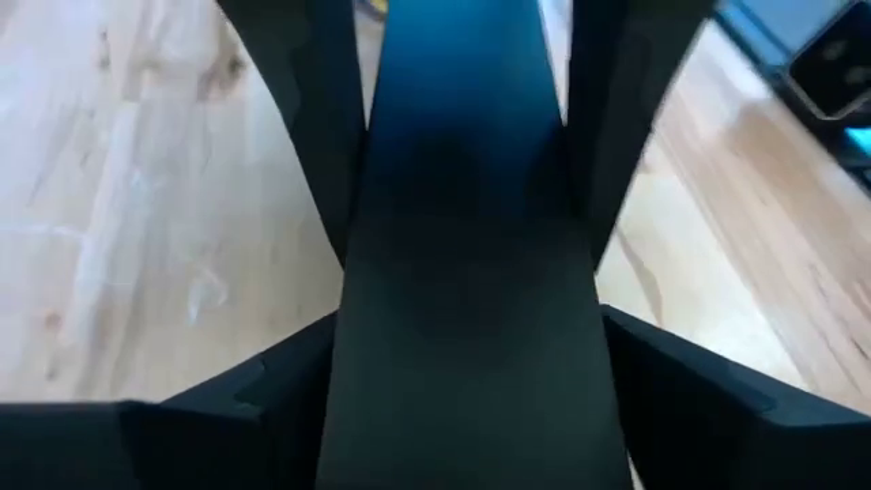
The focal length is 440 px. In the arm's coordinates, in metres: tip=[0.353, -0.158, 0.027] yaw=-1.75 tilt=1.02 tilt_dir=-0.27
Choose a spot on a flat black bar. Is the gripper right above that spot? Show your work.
Flat black bar: at (470, 272)
Going straight down, the gripper lands at: (480, 326)
Gap right in the picture ≈ -0.008 m
Gap up in the picture ≈ -0.005 m (measured parallel to the ground, though from here the point appears above the landing spot)
Picture right, in the arm's axes = (cos(yaw), sin(yaw)) = (cos(-1.75), sin(-1.75)) = (-0.178, -0.984)
Picture up, in the arm's axes = (-sin(yaw), cos(yaw)) = (0.984, -0.178)
Move = gap right × picture right + gap up × picture up = -0.008 × (-0.178, -0.984) + (-0.005) × (0.984, -0.178) = (-0.003, 0.009) m
Target = tip + move = (0.353, -0.158) + (-0.003, 0.009) = (0.350, -0.149) m
Length of the move = √((-0.003)² + 0.009²) = 0.009 m
Lined up (within 0.02 m)? 0.009 < 0.02, so yes
